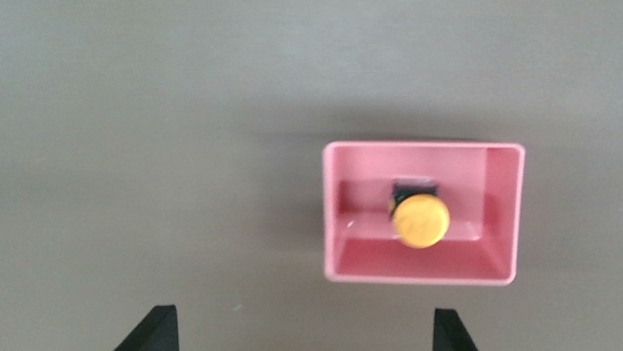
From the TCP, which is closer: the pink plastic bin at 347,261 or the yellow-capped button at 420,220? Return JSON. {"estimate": "yellow-capped button"}
